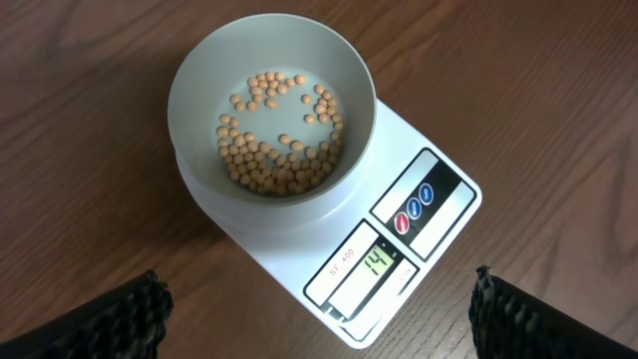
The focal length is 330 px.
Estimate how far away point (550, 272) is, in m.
0.249
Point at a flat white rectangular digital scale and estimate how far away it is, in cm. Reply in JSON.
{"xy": [289, 248], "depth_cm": 22.8}
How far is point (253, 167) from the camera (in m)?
0.217
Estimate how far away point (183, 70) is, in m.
0.189
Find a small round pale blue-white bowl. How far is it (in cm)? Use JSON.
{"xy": [199, 69], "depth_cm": 20.0}
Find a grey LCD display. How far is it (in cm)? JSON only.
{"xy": [374, 261], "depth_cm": 23.1}
